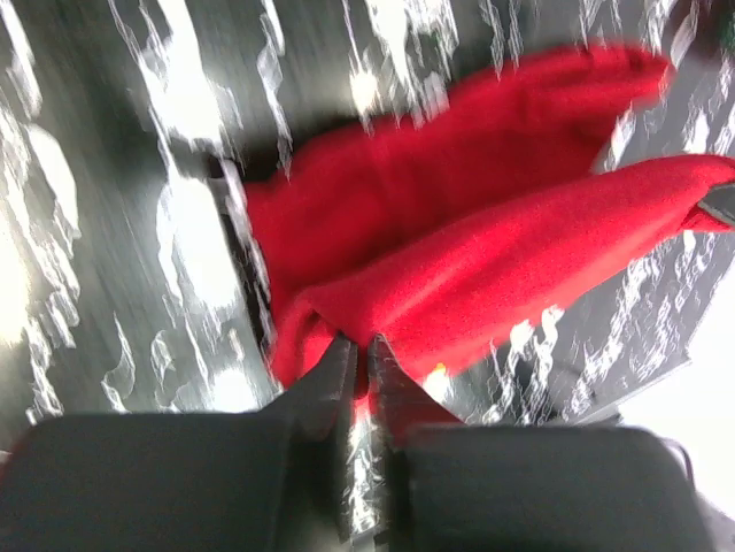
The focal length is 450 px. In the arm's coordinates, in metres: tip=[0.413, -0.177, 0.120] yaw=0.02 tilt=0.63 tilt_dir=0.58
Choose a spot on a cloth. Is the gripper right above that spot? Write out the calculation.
Cloth: at (463, 269)
Going straight down, the gripper lands at: (258, 228)
Offset right in the image ≈ 0.040 m
Offset up in the image ≈ 0.015 m (as if seen from straight overhead; perspective puts the point's pixel below the landing spot)
Image right, in the arm's axes = (cos(yaw), sin(yaw)) = (cos(0.02), sin(0.02)) = (1.000, 0.020)
Image up, in the arm's axes = (-sin(yaw), cos(yaw)) = (-0.020, 1.000)
Move = offset right × image right + offset up × image up = 0.040 × (1.000, 0.020) + 0.015 × (-0.020, 1.000) = (0.040, 0.016) m
New position = tip + move = (0.413, -0.177) + (0.040, 0.016) = (0.453, -0.161) m
Distance to move = √(0.040² + 0.016²) = 0.043 m
Lined up (within 0.02 m)? 0.043 ≥ 0.02, so no
